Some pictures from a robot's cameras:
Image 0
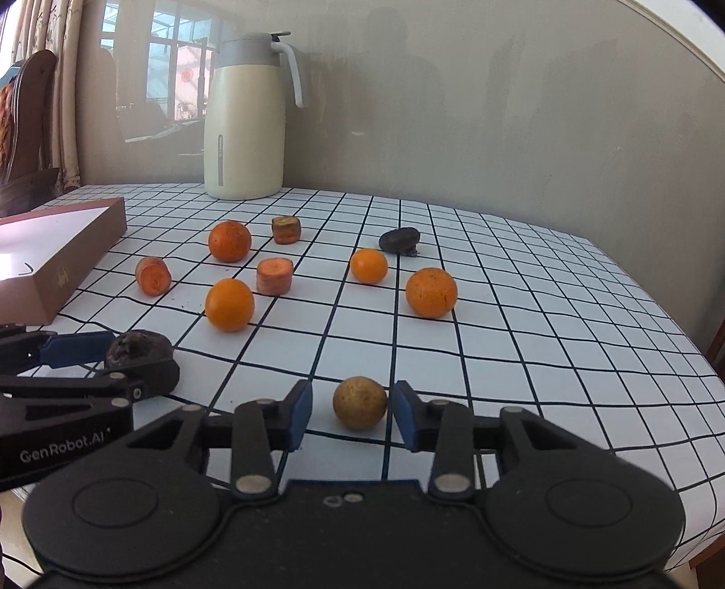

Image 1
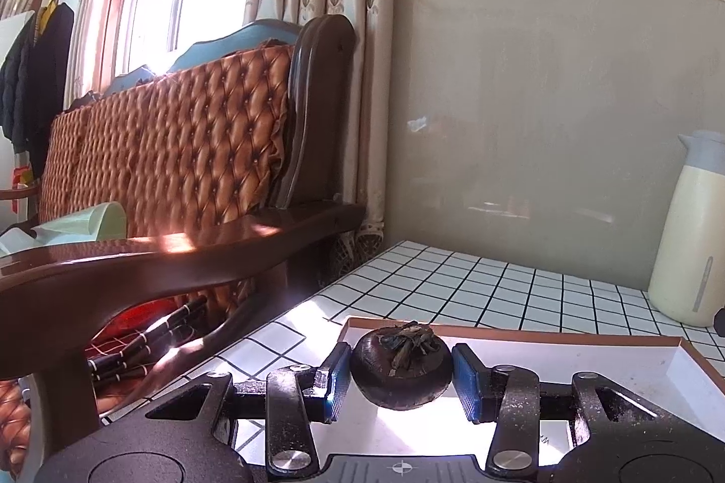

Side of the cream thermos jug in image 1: right.
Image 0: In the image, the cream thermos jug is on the left.
